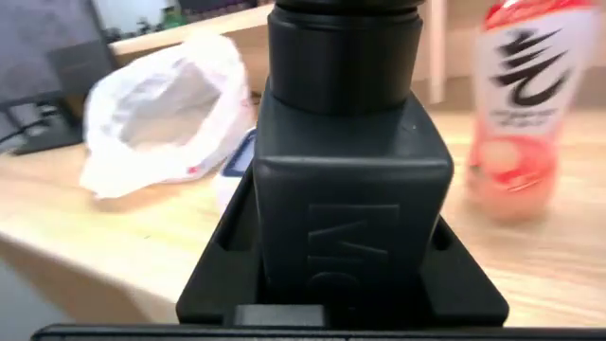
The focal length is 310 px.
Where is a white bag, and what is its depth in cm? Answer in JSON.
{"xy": [169, 119], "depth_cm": 68.1}
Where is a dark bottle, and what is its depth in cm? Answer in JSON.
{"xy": [352, 164], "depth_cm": 5.6}
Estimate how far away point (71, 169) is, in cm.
64.0
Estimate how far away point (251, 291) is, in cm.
7.0
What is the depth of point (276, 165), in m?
0.056
